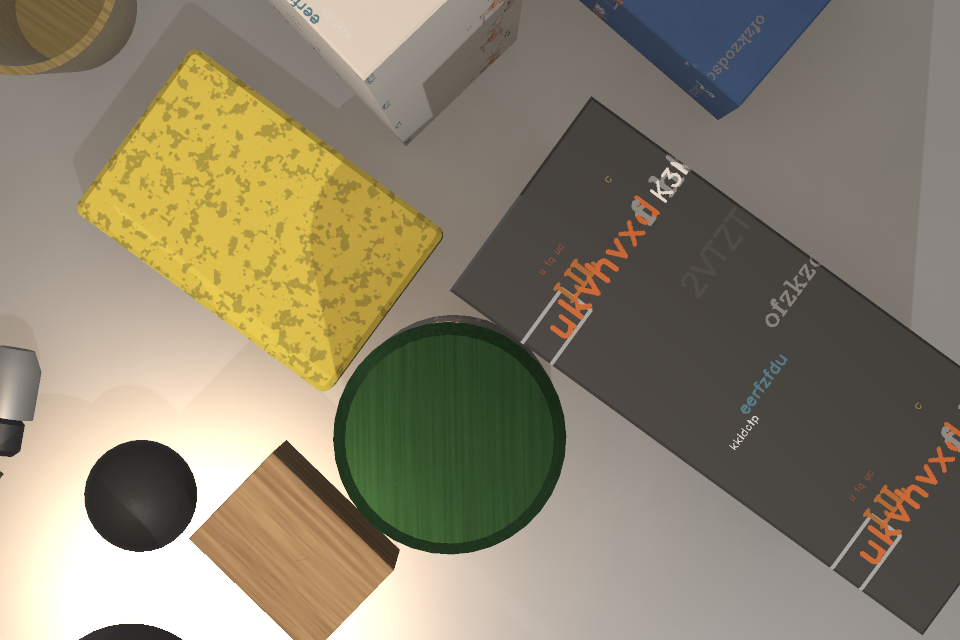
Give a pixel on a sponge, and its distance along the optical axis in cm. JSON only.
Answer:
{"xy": [259, 220], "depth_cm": 78.9}

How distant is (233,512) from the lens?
761mm

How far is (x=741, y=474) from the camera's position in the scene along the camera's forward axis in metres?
0.592

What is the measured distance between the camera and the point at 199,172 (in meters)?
0.788

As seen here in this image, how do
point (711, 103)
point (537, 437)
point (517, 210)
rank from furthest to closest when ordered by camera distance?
1. point (711, 103)
2. point (537, 437)
3. point (517, 210)

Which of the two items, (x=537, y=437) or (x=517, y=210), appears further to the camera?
(x=537, y=437)

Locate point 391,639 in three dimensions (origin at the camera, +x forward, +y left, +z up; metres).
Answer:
(0.817, 0.032, -0.117)

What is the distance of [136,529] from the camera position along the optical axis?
2.555 feet

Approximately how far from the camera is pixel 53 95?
81.2cm

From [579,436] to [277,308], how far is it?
120mm

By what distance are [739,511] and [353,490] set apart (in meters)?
0.174

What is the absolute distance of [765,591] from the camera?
0.816 meters

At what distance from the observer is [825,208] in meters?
0.813

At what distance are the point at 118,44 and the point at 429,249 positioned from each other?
132 mm

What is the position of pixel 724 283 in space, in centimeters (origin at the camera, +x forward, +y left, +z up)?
(59.1, -6.5, 1.0)

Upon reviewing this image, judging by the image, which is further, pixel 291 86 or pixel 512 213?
pixel 291 86

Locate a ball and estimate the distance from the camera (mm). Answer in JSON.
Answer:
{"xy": [140, 495], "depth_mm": 776}

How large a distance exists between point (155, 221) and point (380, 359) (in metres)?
0.127

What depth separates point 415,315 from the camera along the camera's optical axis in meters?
0.814
